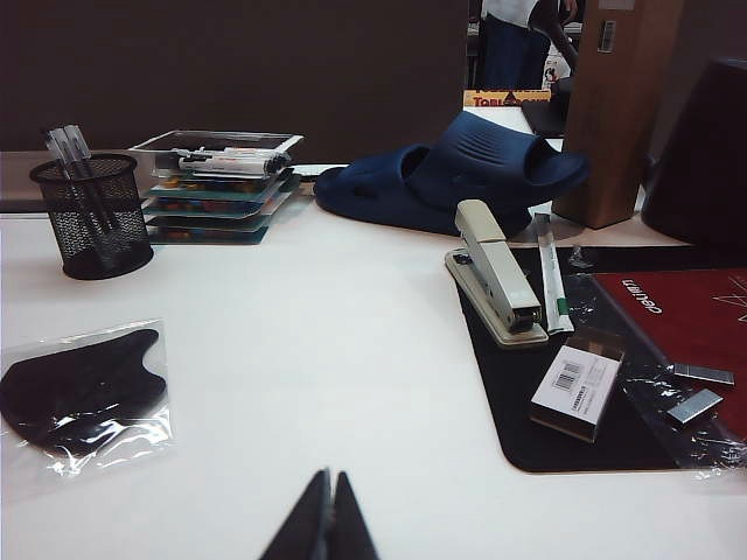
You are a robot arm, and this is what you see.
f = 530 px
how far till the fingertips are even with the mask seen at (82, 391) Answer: 20.2 cm
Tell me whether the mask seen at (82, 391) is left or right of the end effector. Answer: left
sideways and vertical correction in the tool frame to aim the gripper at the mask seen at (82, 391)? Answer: left by 19.7 cm; down by 17.2 cm
